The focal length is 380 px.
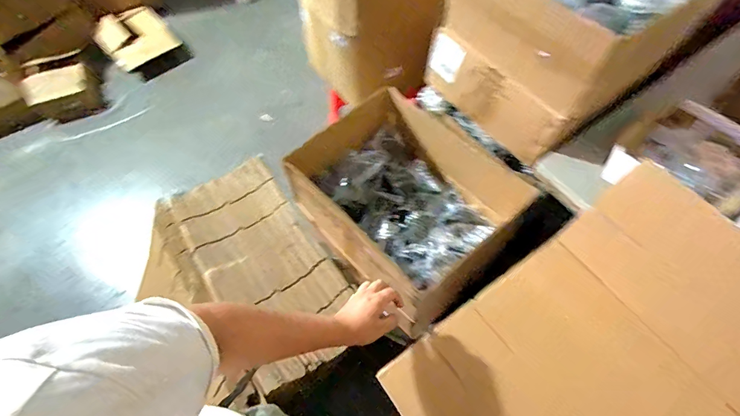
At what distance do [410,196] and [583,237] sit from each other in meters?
0.445

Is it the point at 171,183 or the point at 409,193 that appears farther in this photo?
the point at 171,183

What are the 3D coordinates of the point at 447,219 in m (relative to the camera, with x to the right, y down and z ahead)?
(0.214, 0.032, 1.048)

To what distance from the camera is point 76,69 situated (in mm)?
2025

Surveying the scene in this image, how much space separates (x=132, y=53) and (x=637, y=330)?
253.4 centimetres

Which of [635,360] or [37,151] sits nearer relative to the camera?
[635,360]

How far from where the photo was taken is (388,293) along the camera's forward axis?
2.012ft

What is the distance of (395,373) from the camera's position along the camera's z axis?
679 mm

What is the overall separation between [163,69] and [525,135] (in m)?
2.222

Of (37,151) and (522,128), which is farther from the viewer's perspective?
(37,151)

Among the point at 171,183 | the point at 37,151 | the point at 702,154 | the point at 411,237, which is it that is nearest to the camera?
the point at 702,154

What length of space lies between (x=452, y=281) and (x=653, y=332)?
1.245 feet

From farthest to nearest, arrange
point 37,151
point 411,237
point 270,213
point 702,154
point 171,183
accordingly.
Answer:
point 171,183 > point 37,151 > point 270,213 > point 411,237 > point 702,154

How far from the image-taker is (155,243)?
4.011ft

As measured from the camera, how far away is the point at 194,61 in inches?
94.65

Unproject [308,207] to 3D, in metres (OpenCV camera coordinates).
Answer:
(-0.163, -0.002, 1.011)

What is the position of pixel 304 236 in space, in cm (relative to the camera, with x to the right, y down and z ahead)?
(-19.4, 8.5, 112.3)

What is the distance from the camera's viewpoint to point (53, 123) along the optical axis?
2.207 m

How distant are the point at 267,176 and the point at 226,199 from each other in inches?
5.99

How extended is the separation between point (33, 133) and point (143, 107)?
25.93 inches

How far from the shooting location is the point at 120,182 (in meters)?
2.373

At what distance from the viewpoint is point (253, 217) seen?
1196 millimetres

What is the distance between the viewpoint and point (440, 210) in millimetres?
1057
